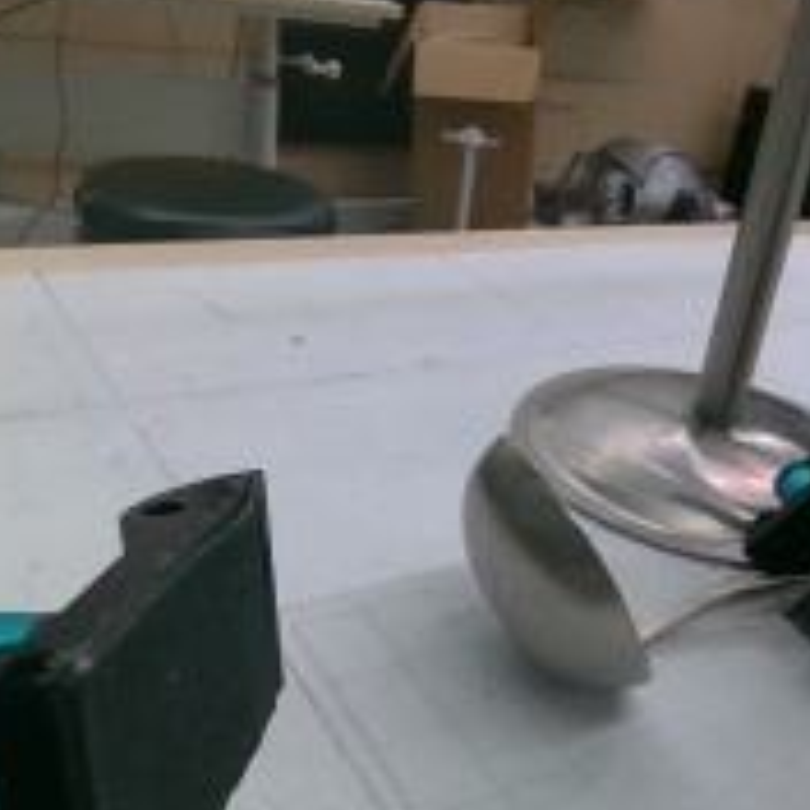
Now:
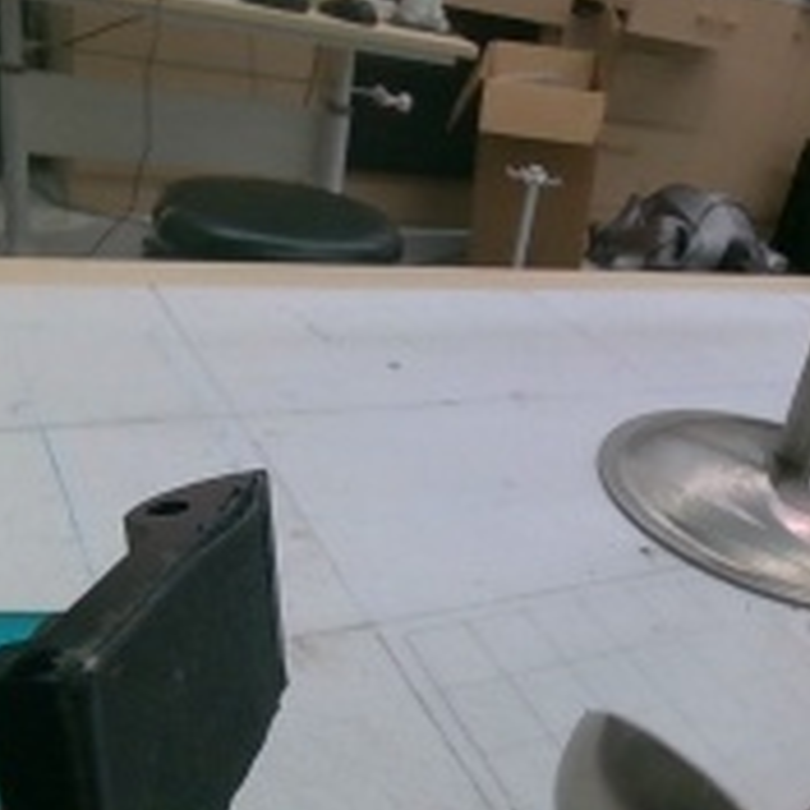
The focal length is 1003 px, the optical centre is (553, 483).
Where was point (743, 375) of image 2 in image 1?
[668, 326]
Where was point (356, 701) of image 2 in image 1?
hidden
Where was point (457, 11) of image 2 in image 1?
out of view
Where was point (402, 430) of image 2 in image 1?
[302, 407]
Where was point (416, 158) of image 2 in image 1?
[360, 128]
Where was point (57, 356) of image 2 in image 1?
out of view
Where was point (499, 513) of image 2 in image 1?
[403, 488]
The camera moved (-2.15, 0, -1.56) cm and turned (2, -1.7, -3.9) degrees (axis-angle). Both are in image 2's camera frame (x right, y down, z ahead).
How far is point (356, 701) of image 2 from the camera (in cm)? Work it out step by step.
Match in image 1: hidden, so can't triangulate
Estimated depth ≈ 24.9 cm
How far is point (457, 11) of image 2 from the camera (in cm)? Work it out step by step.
Match in image 1: out of view, so can't triangulate
Estimated depth ≈ 267.8 cm
